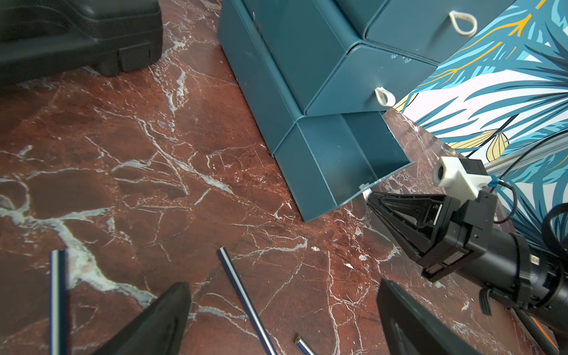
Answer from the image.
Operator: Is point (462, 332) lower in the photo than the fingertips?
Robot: Yes
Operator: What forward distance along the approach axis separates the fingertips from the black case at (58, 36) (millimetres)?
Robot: 120 mm
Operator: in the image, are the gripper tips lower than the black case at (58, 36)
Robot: Yes
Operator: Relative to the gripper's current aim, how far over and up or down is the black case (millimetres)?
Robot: Left by 173 mm and up by 109 mm
